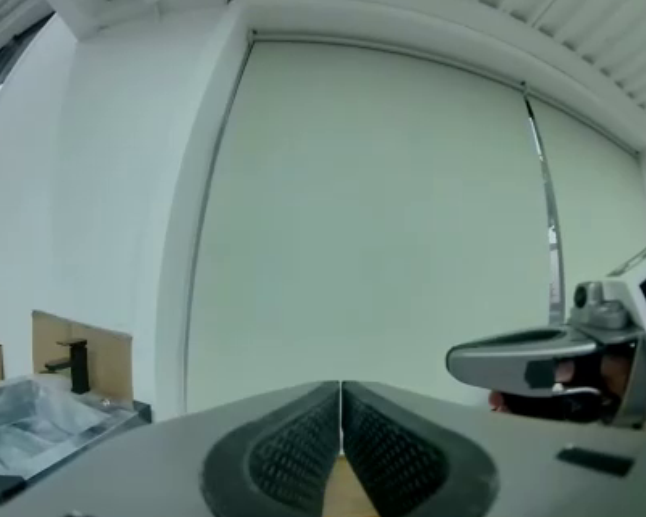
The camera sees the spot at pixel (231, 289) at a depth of 89.0 cm.
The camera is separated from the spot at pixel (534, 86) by 111.0 cm.
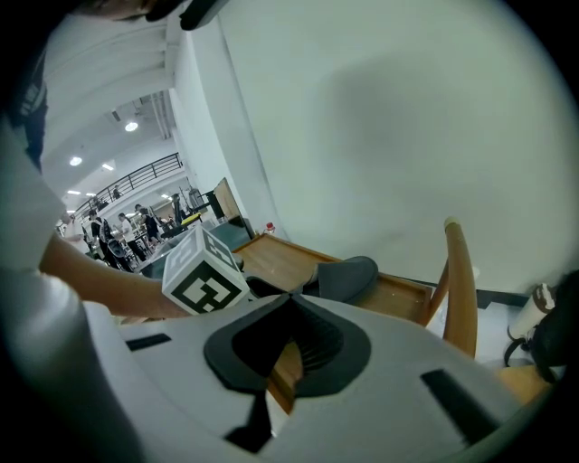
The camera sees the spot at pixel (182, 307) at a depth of 10.2 cm.
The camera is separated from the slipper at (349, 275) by 25.3 cm.
